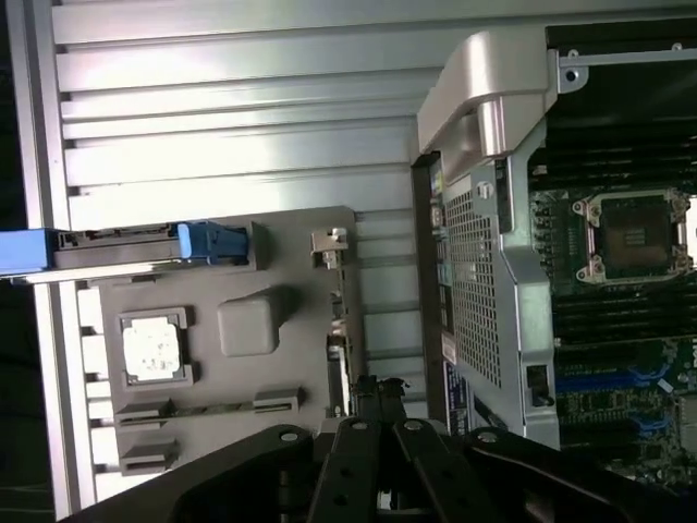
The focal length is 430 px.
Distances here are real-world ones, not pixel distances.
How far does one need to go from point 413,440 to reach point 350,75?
0.331m

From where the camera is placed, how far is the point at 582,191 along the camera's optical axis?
348 mm

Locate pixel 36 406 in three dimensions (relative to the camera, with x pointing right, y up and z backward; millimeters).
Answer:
(-889, -400, -1212)

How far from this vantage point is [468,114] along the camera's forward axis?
220 mm

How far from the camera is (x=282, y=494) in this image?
3.83 inches

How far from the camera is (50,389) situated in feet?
1.186

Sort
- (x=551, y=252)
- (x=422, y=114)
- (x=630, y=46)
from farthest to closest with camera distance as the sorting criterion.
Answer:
(x=551, y=252), (x=422, y=114), (x=630, y=46)

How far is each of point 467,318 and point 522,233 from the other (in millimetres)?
83

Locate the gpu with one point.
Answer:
(339,328)

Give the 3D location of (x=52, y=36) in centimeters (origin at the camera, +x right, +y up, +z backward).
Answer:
(-24.7, 19.3, -35.6)

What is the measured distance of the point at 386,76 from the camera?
0.361 metres

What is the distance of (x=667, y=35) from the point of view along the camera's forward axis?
197 millimetres

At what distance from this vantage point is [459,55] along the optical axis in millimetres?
207

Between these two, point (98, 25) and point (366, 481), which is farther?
point (98, 25)

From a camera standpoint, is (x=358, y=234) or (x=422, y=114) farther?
(x=358, y=234)

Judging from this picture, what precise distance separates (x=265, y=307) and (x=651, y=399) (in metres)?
0.338

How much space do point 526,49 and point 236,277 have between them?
0.265 metres

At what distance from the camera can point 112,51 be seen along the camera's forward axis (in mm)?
356
